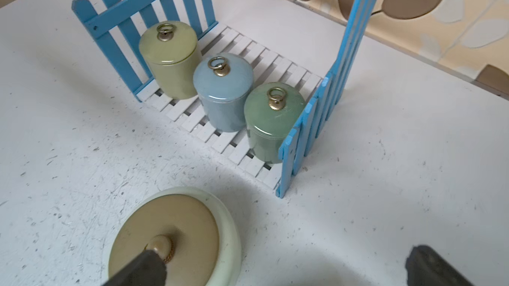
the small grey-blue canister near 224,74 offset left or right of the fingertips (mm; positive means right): -78
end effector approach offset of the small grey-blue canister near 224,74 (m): 0.259
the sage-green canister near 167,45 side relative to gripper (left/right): left
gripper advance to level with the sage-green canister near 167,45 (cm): 29.4
